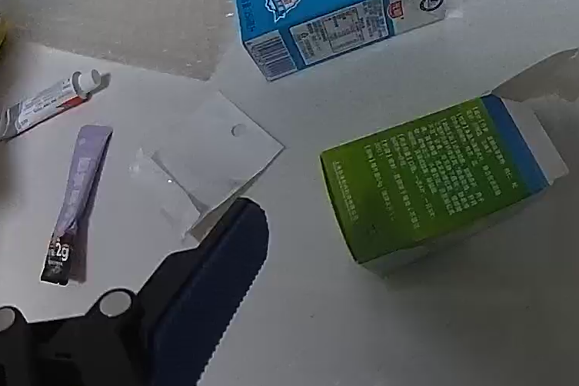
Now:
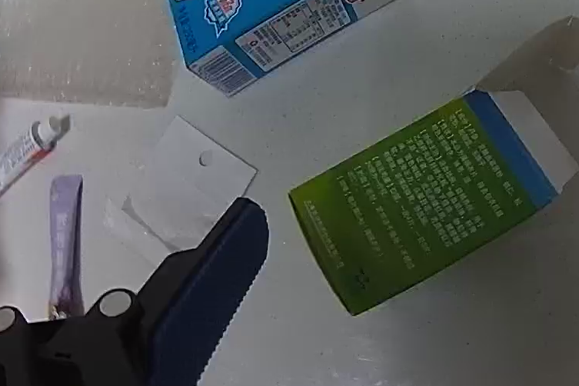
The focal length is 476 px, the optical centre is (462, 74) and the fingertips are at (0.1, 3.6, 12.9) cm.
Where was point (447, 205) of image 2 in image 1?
[455, 180]
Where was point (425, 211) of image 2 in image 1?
[436, 182]
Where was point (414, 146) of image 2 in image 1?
[434, 130]
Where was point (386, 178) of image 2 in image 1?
[407, 152]
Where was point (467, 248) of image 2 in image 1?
[467, 218]
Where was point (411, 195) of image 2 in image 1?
[426, 169]
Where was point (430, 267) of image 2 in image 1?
[433, 229]
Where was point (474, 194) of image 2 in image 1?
[478, 175]
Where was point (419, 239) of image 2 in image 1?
[427, 205]
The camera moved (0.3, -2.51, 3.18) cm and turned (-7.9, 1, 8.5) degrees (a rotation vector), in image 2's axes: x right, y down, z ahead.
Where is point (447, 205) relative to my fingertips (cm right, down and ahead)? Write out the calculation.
Match in image 1: (455, 180)
Lens distortion: small
Without the rotation = (455, 180) rotated by (7.9, -1, -8.5) degrees = (458, 113)
Shift in y = 113 - 205 = -92 px
Pixels from centre = 113 - 74 = 39 px
Depth = (focal length × move down - pixels from centre × move ahead) / shift = (476 × (-2.51) - 39 × 3.18) / (-92) = (-1194.76 - 124.02) / (-92) = -1318.78 / (-92) = 14.3 cm
Right of the camera = (x - centre x) × depth / focal length = (447 - 462) × 14.3 / 476 = -0.5 cm
Down from the camera = (y - centre y) × depth / focal length = (205 - 74) × 14.3 / 476 = 3.9 cm
Offset = (right, down, depth) - fingertips = (-0.5, 3.9, 14.3) - (0.1, 3.6, 12.9) = (-0.6, 0.3, 1.4) cm
If I closed now, would that point be between the fingertips? maybe
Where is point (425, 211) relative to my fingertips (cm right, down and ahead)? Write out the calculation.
Match in image 1: (436, 182)
Lens distortion: small
Without the rotation = (436, 182) rotated by (7.9, -1, -8.5) degrees = (439, 118)
Shift in y = 118 - 211 = -93 px
Pixels from centre = 118 - 74 = 44 px
Depth = (focal length × move down - pixels from centre × move ahead) / shift = (476 × (-2.51) - 44 × 3.18) / (-93) = (-1194.76 - 139.92) / (-93) = -1334.68 / (-93) = 14.4 cm
Right of the camera = (x - centre x) × depth / focal length = (425 - 462) × 14.4 / 476 = -1.1 cm
Down from the camera = (y - centre y) × depth / focal length = (211 - 74) × 14.4 / 476 = 4.1 cm
Offset = (right, down, depth) - fingertips = (-1.1, 4.1, 14.4) - (0.1, 3.6, 12.9) = (-1.2, 0.5, 1.5) cm
If I closed now, would that point be between the fingertips? maybe
